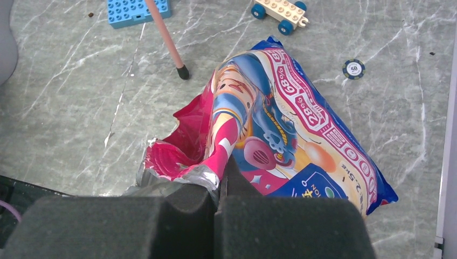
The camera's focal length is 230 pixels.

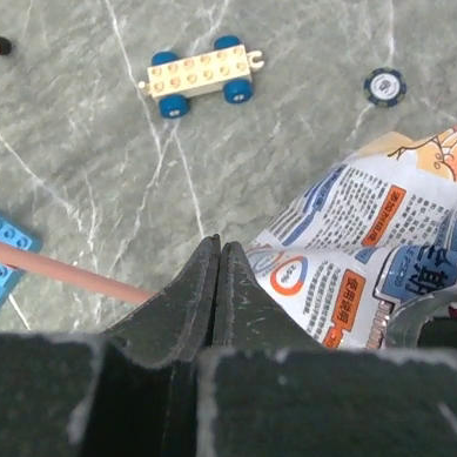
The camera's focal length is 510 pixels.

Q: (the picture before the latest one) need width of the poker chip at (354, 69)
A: The span of the poker chip at (354, 69) from edge to edge is 42 millimeters.
